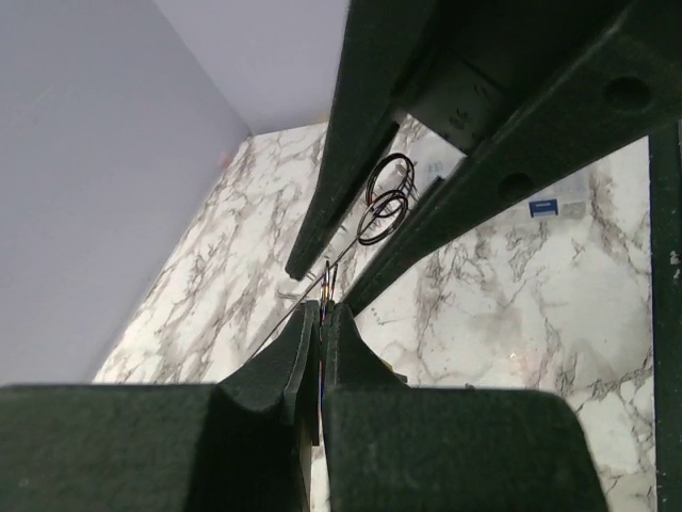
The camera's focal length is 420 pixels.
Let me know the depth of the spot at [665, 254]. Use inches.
15.0 in.
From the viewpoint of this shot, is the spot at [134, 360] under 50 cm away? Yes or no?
No.
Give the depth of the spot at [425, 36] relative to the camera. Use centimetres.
9.0 cm.
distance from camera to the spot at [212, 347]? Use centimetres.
56.8 cm.
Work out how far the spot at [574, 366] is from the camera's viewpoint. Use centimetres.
35.8 cm.
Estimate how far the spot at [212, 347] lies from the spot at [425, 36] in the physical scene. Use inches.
21.4 in.
